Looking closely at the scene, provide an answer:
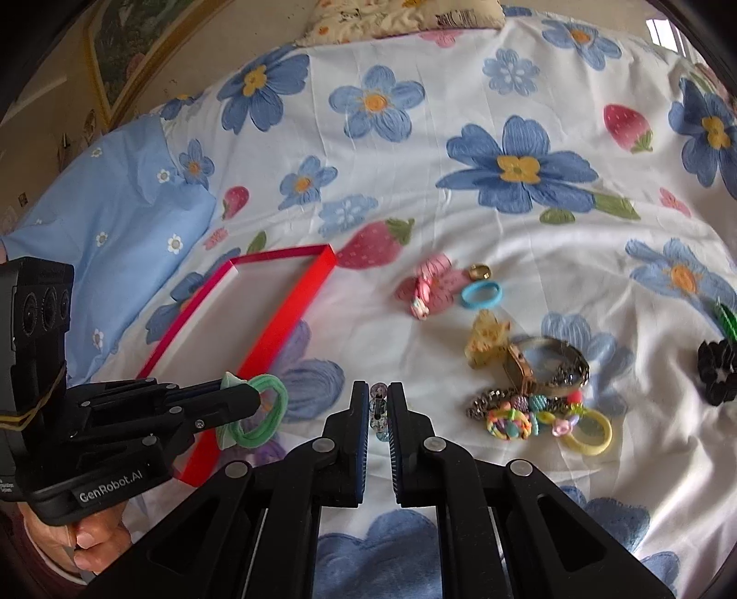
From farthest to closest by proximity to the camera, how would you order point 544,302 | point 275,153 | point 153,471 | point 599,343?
point 275,153 > point 544,302 > point 599,343 > point 153,471

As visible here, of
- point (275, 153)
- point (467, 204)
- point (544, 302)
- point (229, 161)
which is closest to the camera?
point (544, 302)

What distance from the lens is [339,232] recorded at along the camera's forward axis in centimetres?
44.6

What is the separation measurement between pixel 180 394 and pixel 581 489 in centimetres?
22.8

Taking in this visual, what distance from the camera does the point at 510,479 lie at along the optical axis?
2.47 inches

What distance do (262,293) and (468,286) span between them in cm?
25.3

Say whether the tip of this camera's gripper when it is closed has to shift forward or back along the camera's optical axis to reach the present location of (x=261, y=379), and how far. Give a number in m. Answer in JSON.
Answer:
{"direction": "forward", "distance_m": 0.027}

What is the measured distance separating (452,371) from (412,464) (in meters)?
0.143

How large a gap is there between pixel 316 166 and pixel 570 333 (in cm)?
55.8

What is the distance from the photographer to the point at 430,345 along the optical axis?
235 mm

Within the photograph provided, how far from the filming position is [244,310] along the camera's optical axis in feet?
1.111

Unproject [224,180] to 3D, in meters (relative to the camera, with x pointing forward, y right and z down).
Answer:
(0.638, -0.411, -0.372)

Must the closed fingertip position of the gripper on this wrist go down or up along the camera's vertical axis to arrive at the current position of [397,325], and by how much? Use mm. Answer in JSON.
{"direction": "up", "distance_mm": 28}

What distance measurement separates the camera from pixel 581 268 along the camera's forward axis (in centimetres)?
22.3

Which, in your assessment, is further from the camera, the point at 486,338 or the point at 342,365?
the point at 342,365

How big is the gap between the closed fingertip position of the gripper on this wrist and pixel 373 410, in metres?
0.008

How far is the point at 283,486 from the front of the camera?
61 millimetres

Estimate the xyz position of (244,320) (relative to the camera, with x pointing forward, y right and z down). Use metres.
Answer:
(0.324, -0.159, 0.005)

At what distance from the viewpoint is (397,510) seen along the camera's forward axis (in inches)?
5.47

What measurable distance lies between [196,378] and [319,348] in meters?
0.161

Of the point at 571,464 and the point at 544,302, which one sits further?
the point at 544,302

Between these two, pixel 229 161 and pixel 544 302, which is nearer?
pixel 544 302

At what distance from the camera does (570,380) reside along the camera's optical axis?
0.523 feet

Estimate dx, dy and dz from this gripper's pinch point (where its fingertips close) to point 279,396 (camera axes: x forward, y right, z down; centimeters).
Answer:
(3.0, -5.8, 1.2)

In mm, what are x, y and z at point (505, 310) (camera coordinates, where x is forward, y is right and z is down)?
(231, 116, -5)

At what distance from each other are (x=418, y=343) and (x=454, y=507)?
0.189m

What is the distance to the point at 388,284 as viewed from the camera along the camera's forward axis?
31.7cm
